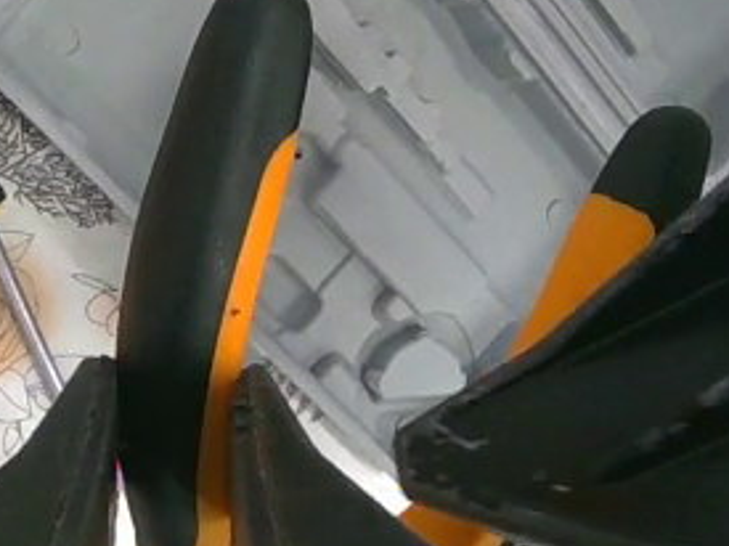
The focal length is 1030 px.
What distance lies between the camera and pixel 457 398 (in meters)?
0.162

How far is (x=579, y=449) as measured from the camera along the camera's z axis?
0.145m

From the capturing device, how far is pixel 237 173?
12.5 cm

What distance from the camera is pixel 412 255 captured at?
319mm

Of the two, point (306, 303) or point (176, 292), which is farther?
point (306, 303)

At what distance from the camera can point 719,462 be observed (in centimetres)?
13.4

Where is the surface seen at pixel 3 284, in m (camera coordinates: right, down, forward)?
(-0.101, 0.003, 0.279)

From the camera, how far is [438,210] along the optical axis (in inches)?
12.79

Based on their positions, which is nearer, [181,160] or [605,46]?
[181,160]

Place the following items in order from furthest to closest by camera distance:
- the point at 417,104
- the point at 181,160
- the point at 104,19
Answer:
the point at 417,104 → the point at 104,19 → the point at 181,160

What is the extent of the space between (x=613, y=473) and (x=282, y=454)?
0.177 feet

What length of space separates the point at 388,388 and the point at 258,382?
19.7 cm

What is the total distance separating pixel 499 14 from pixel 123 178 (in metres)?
0.121

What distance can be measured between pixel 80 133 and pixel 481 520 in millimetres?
165

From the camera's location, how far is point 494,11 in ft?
1.020

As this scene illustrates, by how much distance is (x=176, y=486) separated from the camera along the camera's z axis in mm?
133

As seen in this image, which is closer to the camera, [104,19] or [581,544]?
[581,544]

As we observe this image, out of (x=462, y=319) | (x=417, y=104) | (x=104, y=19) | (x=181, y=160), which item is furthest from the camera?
(x=462, y=319)

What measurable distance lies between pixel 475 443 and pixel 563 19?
0.645ft

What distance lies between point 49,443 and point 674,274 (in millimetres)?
88

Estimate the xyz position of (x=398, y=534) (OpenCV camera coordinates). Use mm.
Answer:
(3, 21, 87)

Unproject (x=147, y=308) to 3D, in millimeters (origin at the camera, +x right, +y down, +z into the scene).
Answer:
(-27, 5, 128)

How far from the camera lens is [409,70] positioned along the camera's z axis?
1.008 feet
